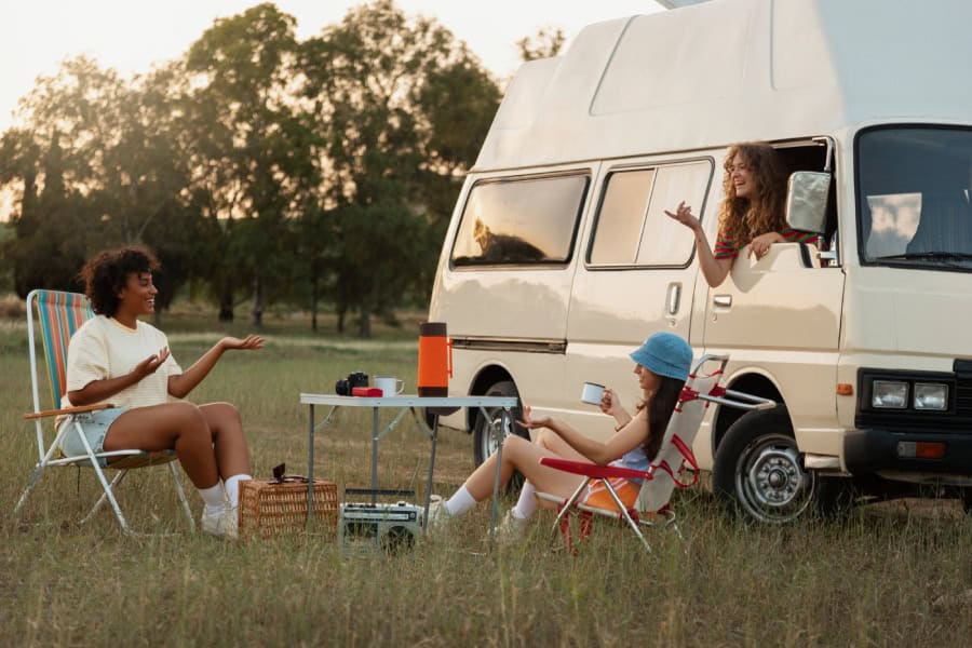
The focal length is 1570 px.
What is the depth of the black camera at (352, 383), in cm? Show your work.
Edges: (335, 393), (368, 374)
Physical size across the view ≈ 16.4 cm
Apparent size = sqrt((368 - 335)^2 + (393 - 374)^2) = 38 px
Distance = focal length * physical size / apparent size = 1570 * 16.4 / 38 = 677.6 cm
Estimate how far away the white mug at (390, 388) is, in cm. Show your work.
Edges: (374, 384), (404, 384)
Physical size across the view ≈ 13.3 cm
Apparent size = 404 - 374 = 30 px
Distance = focal length * physical size / apparent size = 1570 * 13.3 / 30 = 696.0 cm
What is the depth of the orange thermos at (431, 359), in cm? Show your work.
Edges: (434, 322), (432, 397)
Physical size across the view ≈ 33.6 cm
Apparent size = sqrt((434 - 432)^2 + (397 - 322)^2) = 75 px
Distance = focal length * physical size / apparent size = 1570 * 33.6 / 75 = 703.4 cm
